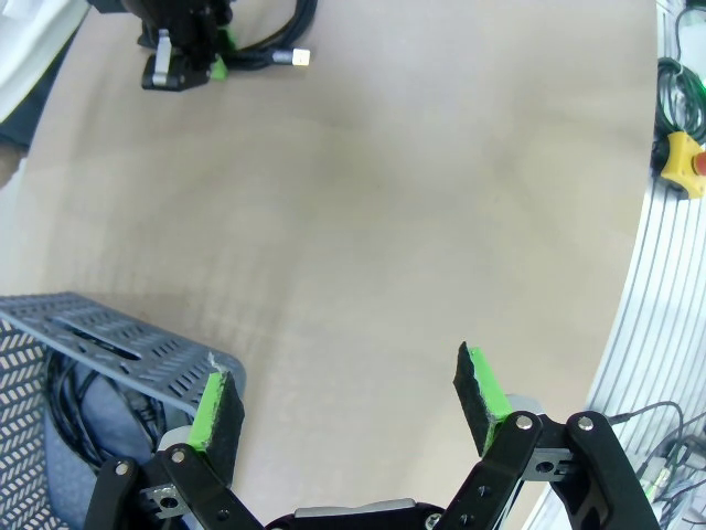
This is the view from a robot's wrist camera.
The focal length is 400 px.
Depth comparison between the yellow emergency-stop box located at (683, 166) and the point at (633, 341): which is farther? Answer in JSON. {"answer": "point at (633, 341)"}
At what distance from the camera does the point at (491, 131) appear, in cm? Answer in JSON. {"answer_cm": 31.1}
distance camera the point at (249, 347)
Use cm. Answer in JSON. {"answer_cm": 31.4}
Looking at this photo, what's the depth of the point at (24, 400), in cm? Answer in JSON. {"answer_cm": 27.0}
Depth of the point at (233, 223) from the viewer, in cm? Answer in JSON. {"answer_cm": 30.7}
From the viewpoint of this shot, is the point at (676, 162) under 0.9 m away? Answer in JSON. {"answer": true}
